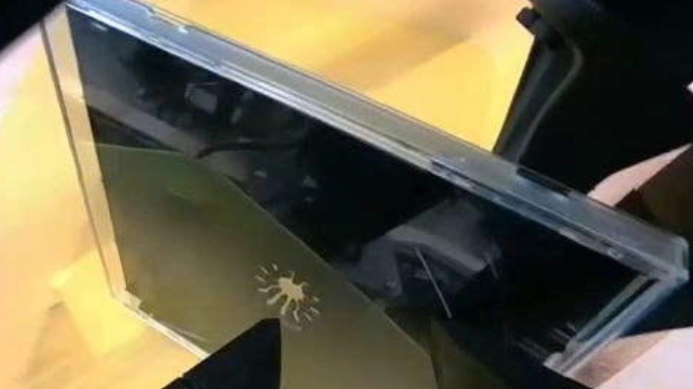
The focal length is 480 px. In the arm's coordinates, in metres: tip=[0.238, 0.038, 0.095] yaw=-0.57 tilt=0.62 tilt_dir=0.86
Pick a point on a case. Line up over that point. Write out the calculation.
Case: at (289, 206)
Where the gripper would land: (347, 348)
Gap right in the picture ~ -0.016 m
Gap up in the picture ~ 0.029 m
Picture right, in the arm's axes = (cos(yaw), sin(yaw)) = (cos(-0.57), sin(-0.57)) = (0.842, -0.540)
Picture up, in the arm's axes = (-sin(yaw), cos(yaw)) = (0.540, 0.842)
Move = gap right * picture right + gap up * picture up = -0.016 * (0.842, -0.540) + 0.029 * (0.540, 0.842) = (0.002, 0.033) m
Target = tip + move = (0.238, 0.038) + (0.002, 0.033) = (0.240, 0.071) m
Distance to move = sqrt(0.002**2 + 0.033**2) = 0.033 m
Lined up already (within 0.02 m)? 0.033 >= 0.02, so no
